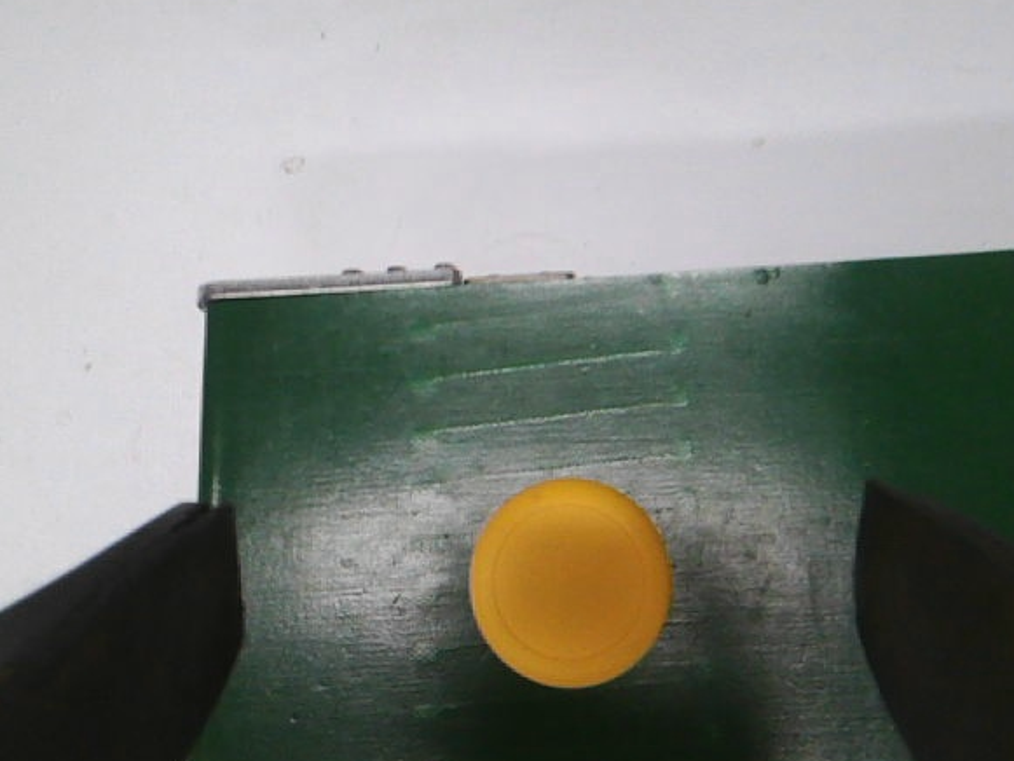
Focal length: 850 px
The true width of the yellow button is 3.7 centimeters.
The yellow button appears at a camera distance of 15.7 centimeters.
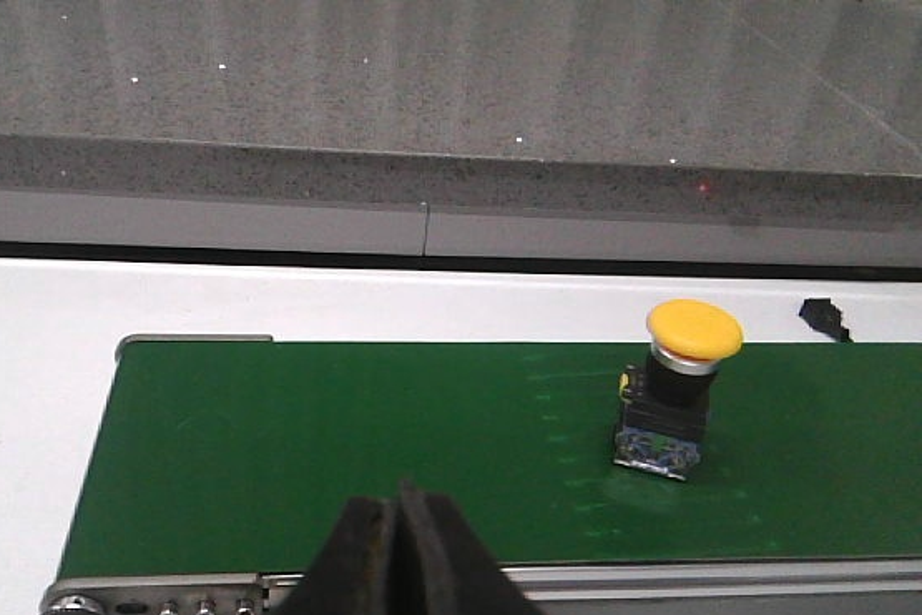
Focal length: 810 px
The yellow button appears at a camera distance of 34.3 centimeters.
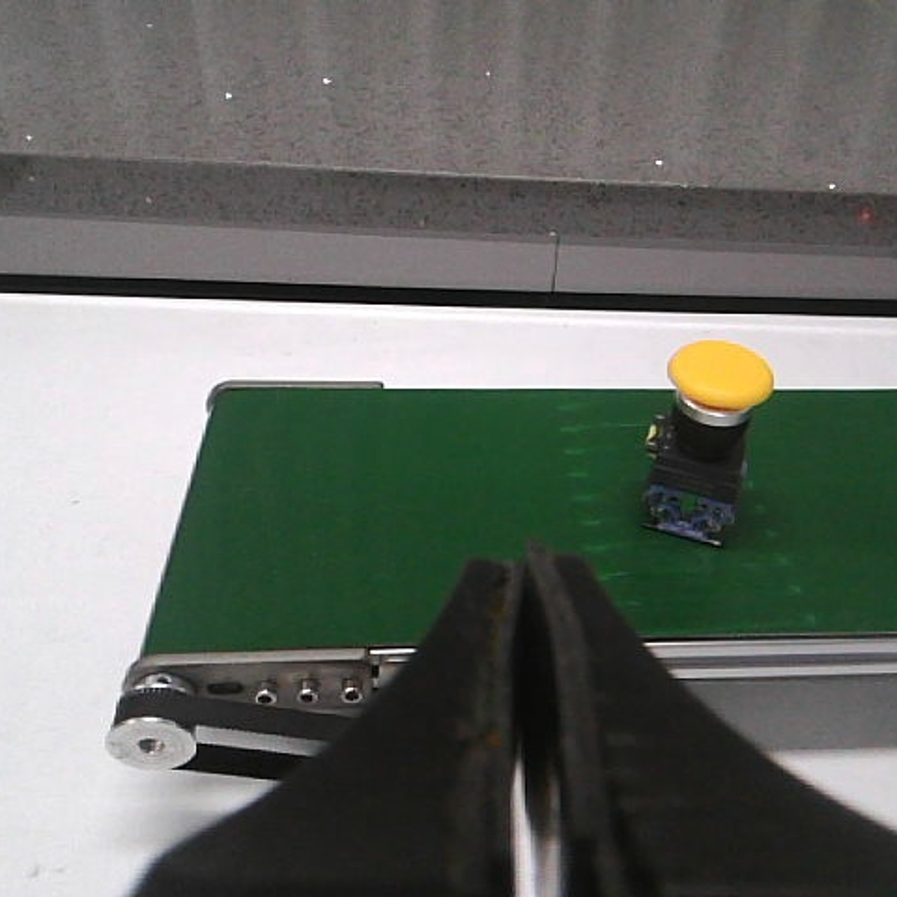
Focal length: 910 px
The yellow button appears at a camera distance of 32.8 centimeters.
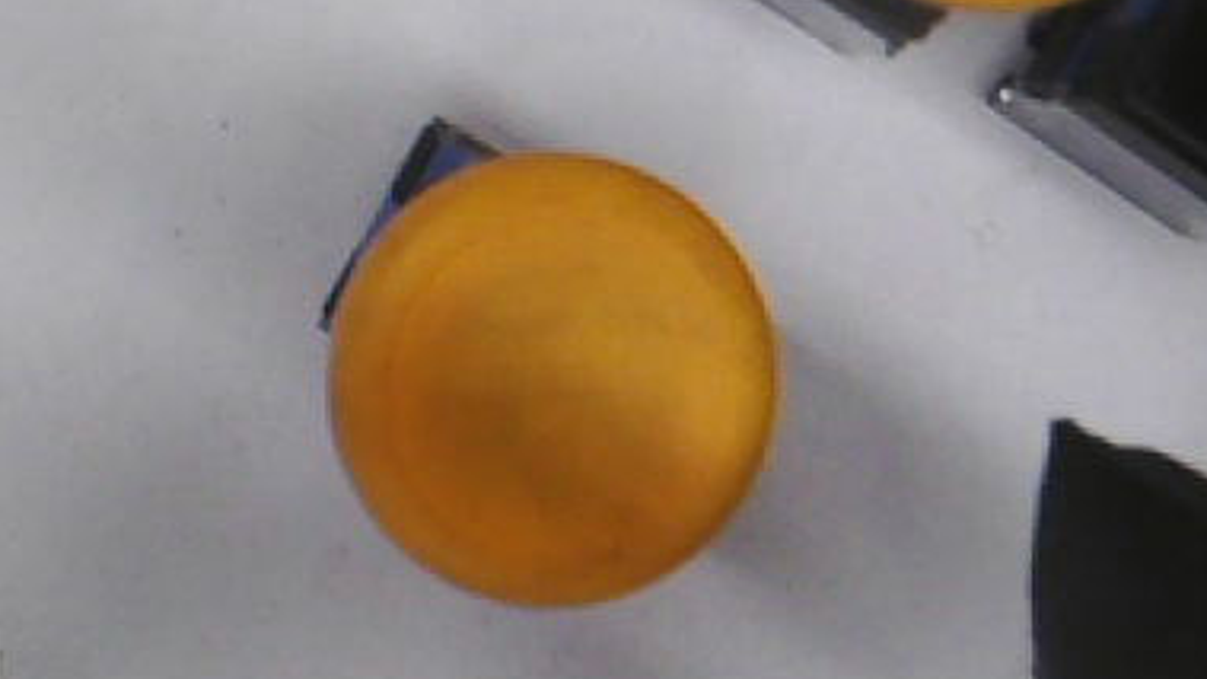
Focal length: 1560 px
The yellow button near 552,345 appears at a camera distance of 13.0 centimeters.
